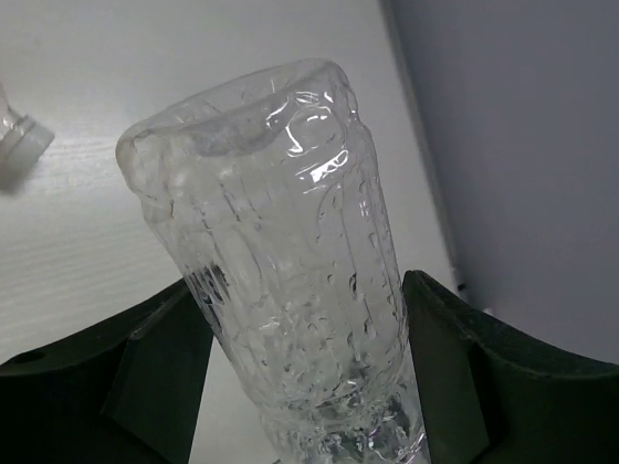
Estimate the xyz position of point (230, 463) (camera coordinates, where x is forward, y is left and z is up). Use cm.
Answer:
(33.2, 6.0, -17.7)

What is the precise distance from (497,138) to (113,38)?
1.515ft

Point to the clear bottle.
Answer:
(286, 213)

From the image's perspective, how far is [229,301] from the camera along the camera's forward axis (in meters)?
0.13

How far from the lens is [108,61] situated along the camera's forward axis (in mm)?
325

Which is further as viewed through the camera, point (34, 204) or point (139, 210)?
point (139, 210)

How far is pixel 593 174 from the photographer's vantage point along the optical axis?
49.1 cm

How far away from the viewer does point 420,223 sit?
1.821ft

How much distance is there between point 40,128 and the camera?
260 mm

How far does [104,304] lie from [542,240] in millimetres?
509

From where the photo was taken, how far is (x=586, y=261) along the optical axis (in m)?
0.52

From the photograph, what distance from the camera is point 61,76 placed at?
30.1 cm

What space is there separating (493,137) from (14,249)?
1.758 ft

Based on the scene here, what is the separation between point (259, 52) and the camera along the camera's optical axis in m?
0.42

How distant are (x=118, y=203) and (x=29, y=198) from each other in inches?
2.11

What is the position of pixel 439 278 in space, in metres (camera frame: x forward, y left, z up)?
(0.561, -0.171, -0.062)

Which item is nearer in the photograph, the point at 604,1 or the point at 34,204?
the point at 34,204
